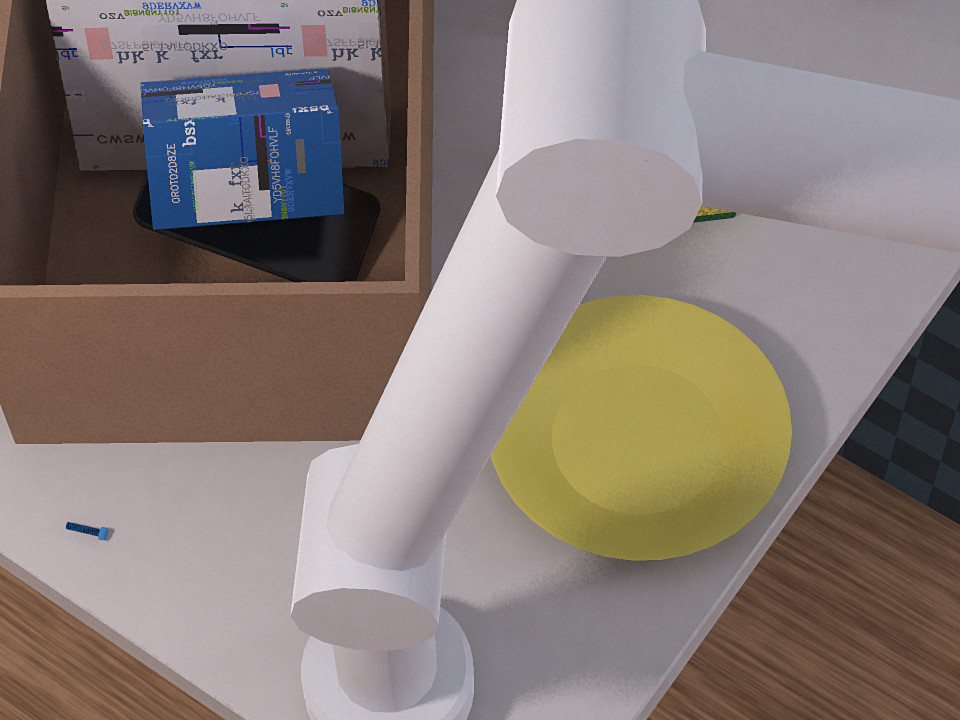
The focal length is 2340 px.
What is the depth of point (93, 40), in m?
1.478
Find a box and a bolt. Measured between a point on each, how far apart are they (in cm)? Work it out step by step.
Box: pixel (242, 148), depth ≈ 142.7 cm
Bolt: pixel (88, 530), depth ≈ 143.2 cm
Gap across the image ≈ 25.1 cm
Depth gap = 143.2 - 142.7 = 0.5 cm
Total distance = sqrt(gap across the image^2 + depth gap^2) = sqrt(25.1^2 + 0.5^2) = 25.1 cm
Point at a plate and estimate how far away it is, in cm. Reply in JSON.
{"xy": [647, 431], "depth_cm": 146.3}
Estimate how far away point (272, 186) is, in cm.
144.1
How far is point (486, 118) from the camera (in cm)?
159.6
